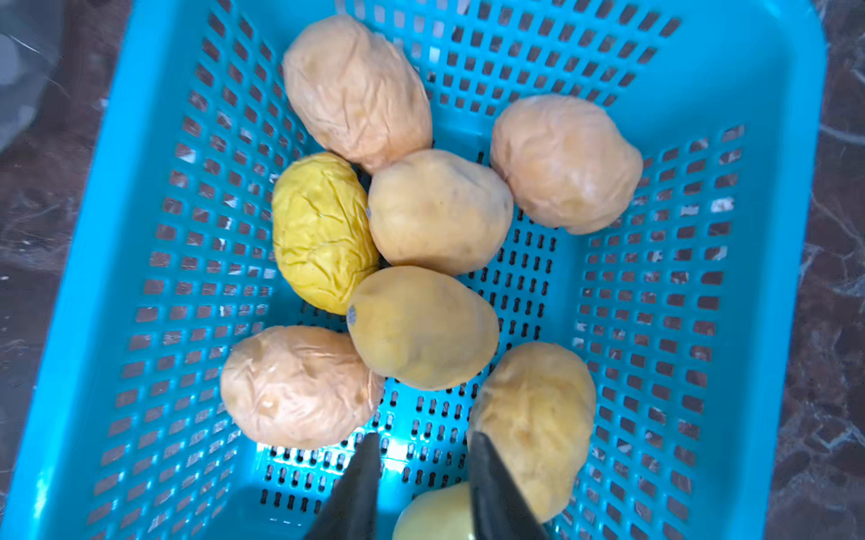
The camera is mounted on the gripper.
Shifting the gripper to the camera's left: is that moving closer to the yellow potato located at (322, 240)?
yes
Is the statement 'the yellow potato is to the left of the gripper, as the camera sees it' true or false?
true
